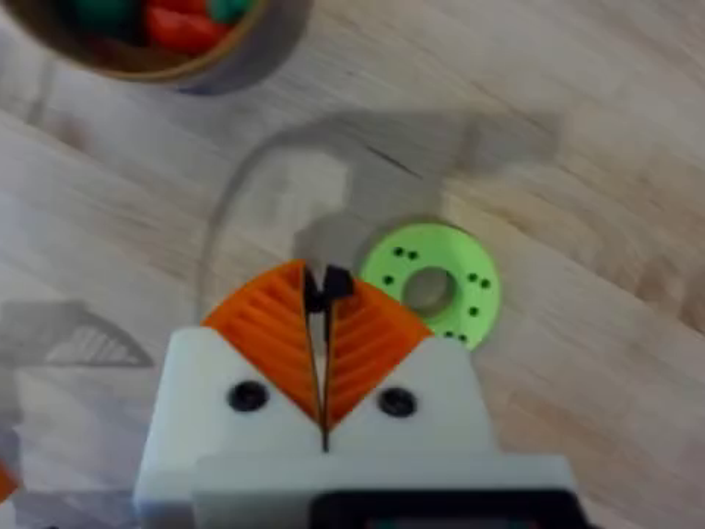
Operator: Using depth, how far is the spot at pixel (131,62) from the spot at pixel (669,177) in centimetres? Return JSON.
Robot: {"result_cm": 33.1}
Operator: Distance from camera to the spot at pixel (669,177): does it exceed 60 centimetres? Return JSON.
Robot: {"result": false}
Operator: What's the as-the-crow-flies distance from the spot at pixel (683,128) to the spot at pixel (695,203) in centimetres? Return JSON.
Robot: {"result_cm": 4.9}
